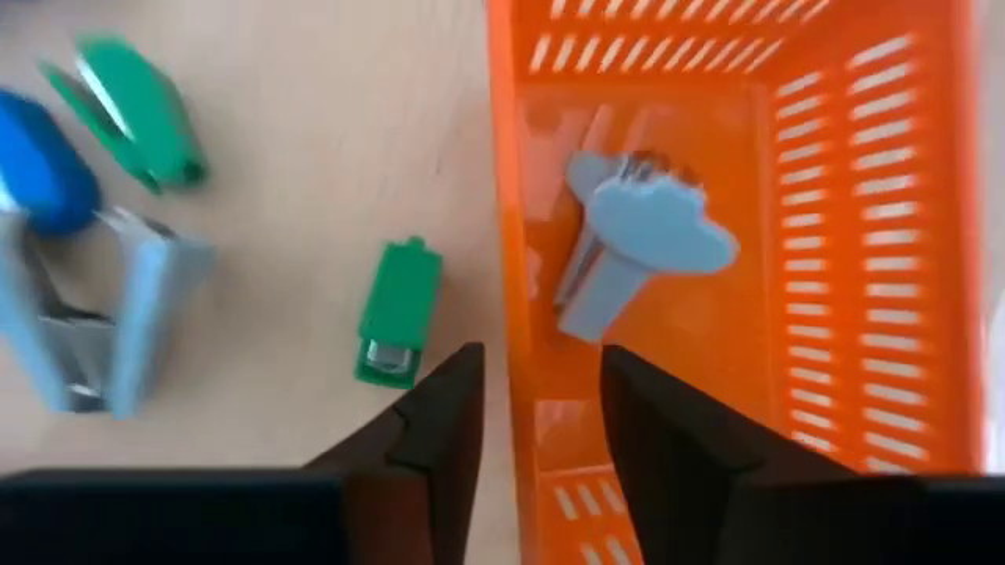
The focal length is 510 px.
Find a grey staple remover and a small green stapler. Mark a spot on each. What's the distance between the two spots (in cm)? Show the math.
Grey staple remover: pixel (636, 236), depth ≈ 13.0 cm
Small green stapler: pixel (396, 316), depth ≈ 14.2 cm
Gap in the image plane ≈ 6.7 cm
Depth gap = 14.2 - 13.0 = 1.2 cm
Distance = √(gap in the image plane² + depth gap²) = √(6.7² + 1.2²) = 6.8 cm
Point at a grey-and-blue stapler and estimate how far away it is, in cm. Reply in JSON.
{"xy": [87, 316], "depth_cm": 14.0}
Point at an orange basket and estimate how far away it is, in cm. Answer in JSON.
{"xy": [880, 283], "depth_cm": 14.4}
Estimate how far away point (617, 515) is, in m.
0.15
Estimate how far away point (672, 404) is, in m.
0.08
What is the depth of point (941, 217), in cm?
12.9
